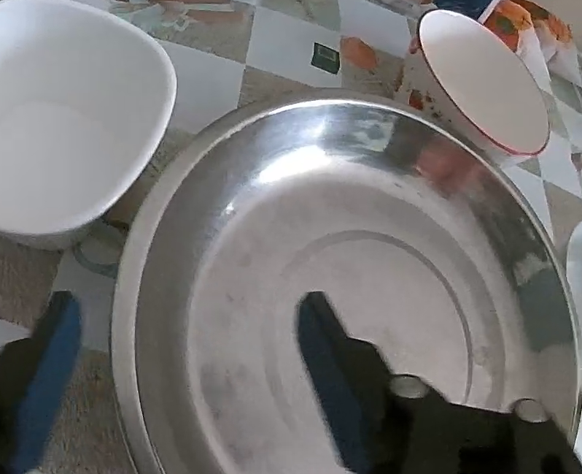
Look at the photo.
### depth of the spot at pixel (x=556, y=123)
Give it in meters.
0.391 meters, roughly.

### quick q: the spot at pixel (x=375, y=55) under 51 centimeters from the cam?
yes

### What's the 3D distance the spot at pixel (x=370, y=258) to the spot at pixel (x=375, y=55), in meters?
About 0.176 meters, straight-line.

